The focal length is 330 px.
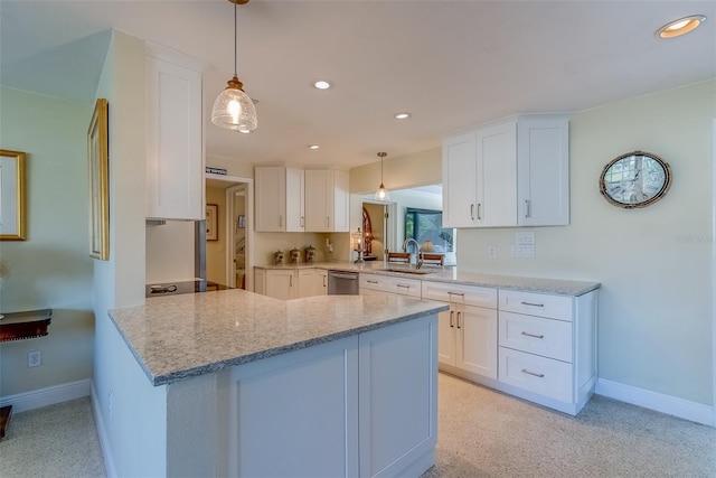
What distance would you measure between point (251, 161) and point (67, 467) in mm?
3616

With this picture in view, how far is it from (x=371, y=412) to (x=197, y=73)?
2.12 metres

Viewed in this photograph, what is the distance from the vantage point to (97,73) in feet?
6.91

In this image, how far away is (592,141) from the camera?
273cm

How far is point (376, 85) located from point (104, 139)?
1660mm

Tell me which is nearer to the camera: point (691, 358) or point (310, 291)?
point (691, 358)

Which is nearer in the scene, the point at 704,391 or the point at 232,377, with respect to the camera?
the point at 232,377

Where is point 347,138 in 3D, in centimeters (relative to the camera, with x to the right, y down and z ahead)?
(-11, -106, 348)

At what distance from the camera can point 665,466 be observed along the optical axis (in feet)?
6.00

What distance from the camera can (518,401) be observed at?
2582 millimetres

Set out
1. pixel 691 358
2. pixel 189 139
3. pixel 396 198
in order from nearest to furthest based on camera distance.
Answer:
pixel 189 139 < pixel 691 358 < pixel 396 198

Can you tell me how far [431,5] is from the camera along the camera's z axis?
1.49m

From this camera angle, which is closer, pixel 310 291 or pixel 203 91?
pixel 203 91

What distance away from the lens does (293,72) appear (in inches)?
82.3

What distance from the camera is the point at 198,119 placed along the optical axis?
1.96 meters

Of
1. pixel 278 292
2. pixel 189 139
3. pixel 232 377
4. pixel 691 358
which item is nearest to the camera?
pixel 232 377

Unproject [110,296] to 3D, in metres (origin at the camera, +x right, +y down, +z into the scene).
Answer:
(-1.34, 0.31, 1.78)

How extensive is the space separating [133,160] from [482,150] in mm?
2778

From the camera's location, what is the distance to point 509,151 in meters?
2.94

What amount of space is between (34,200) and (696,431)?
4843mm

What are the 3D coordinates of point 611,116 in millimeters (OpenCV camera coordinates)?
(2029, -977, 2635)

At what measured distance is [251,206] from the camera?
466cm

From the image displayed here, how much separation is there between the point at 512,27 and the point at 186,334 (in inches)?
81.7
